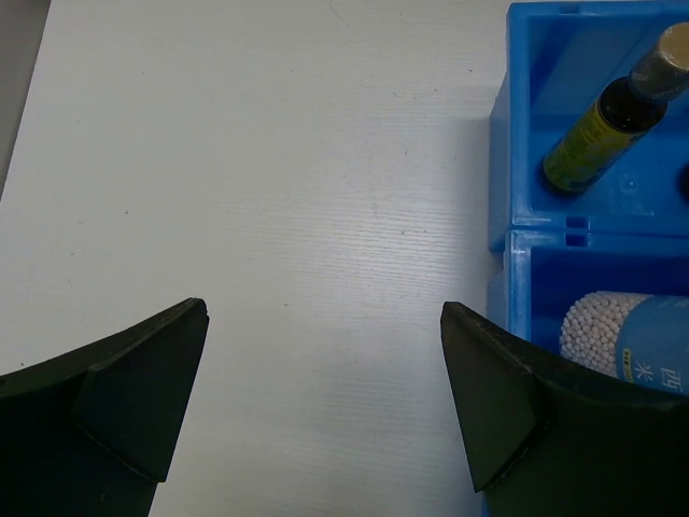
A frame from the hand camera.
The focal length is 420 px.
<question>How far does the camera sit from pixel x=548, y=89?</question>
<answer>12.9 inches</answer>
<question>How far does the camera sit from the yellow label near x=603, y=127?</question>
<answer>10.2 inches</answer>
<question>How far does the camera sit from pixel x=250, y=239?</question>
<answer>14.9 inches</answer>
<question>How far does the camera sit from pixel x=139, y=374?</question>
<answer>4.0 inches</answer>
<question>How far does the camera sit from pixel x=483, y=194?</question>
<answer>14.2 inches</answer>
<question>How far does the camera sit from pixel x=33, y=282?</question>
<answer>15.7 inches</answer>
